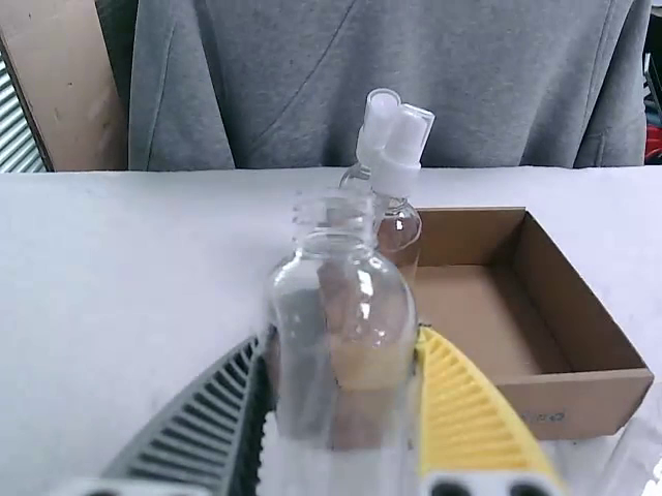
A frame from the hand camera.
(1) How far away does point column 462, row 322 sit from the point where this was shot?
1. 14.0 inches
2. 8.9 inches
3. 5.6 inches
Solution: 1. 14.0 inches
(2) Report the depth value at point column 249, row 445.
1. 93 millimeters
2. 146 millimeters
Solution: 1. 93 millimeters
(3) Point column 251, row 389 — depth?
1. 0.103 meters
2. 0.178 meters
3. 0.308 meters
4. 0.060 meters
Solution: 1. 0.103 meters
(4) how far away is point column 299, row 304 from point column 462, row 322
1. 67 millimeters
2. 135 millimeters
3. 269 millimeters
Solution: 3. 269 millimeters
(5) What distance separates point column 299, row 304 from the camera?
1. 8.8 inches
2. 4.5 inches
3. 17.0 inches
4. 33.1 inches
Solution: 2. 4.5 inches
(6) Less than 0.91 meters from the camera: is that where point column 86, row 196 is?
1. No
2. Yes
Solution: 2. Yes
